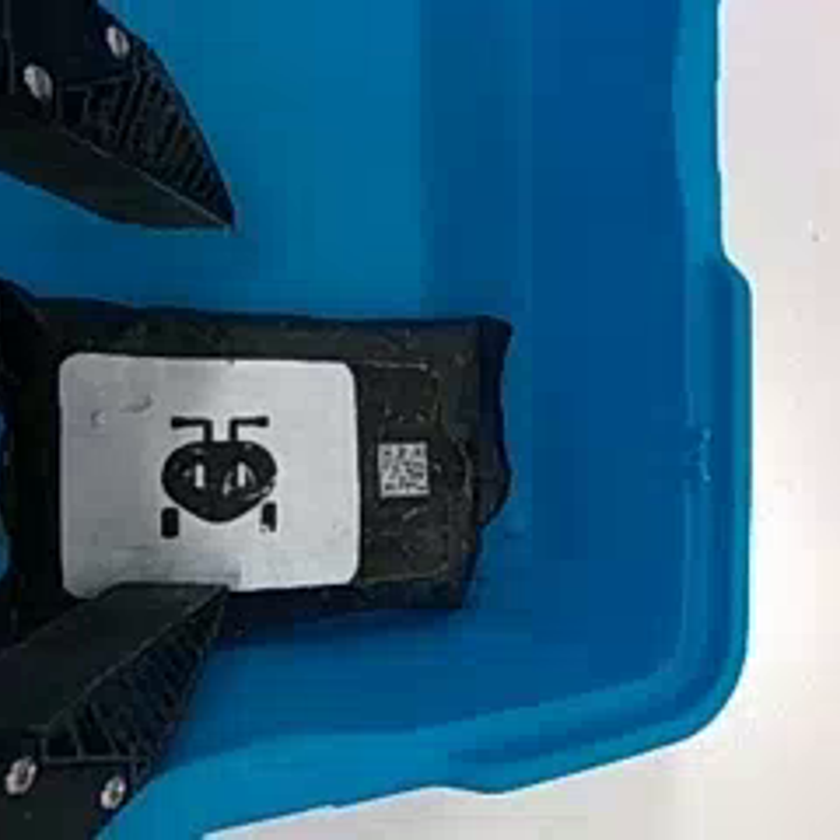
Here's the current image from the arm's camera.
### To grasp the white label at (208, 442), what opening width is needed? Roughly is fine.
65 millimetres

